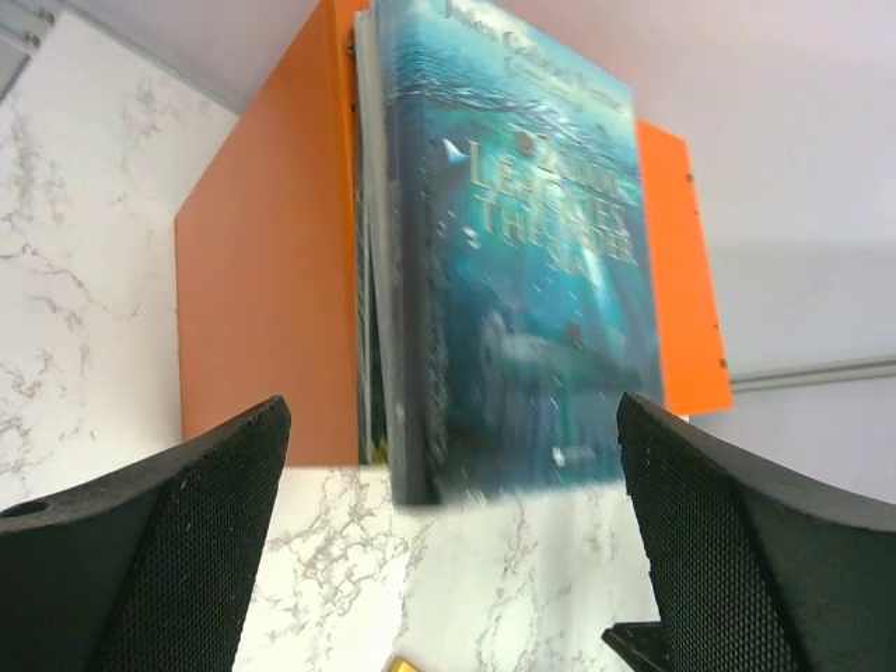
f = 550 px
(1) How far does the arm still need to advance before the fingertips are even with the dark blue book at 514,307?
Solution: 0.068 m.
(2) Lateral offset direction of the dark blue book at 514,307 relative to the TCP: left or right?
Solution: Right.
